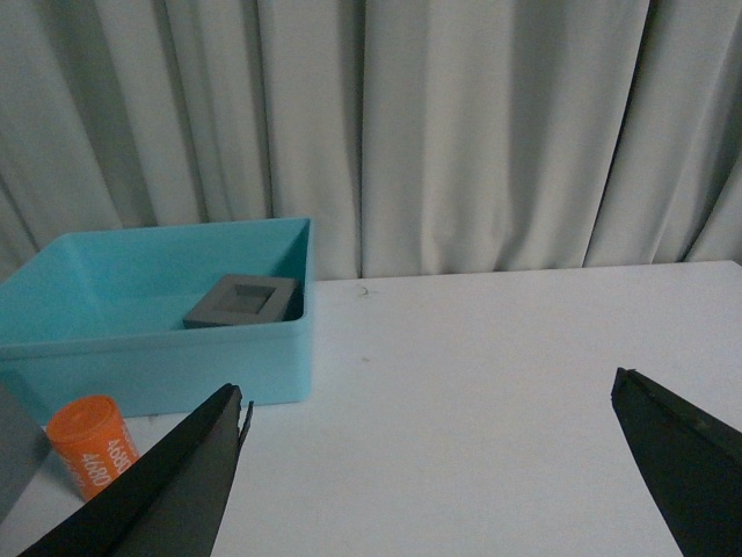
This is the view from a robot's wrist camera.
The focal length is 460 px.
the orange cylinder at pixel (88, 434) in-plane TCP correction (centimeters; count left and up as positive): [20.8, -18.4]
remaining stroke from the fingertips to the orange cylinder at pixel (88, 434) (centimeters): 15.0
